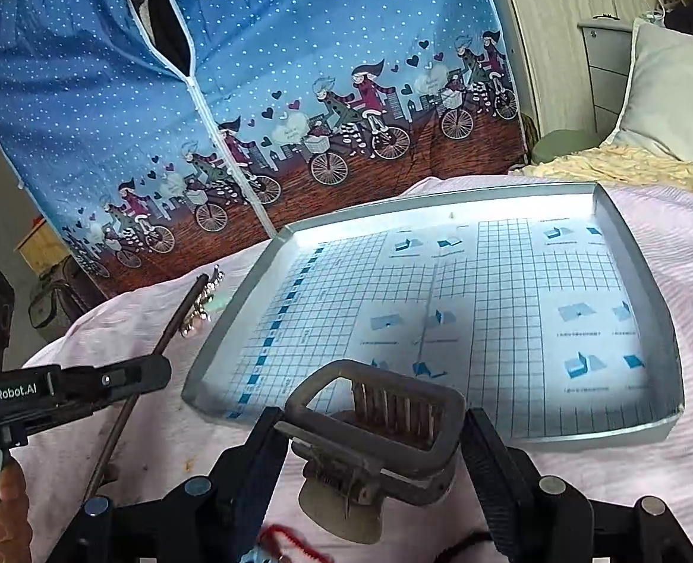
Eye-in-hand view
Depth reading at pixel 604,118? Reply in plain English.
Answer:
Estimated at 807 millimetres.
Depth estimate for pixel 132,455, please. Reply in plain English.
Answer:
I'd say 282 millimetres.
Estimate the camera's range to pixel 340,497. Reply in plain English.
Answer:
Looks like 104 millimetres.
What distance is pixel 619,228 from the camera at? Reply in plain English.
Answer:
I'd say 233 millimetres.
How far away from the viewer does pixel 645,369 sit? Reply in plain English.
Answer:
Its depth is about 168 millimetres.
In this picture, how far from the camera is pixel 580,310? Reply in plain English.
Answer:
Its depth is about 222 millimetres.
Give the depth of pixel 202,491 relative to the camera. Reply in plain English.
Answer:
Roughly 68 millimetres.
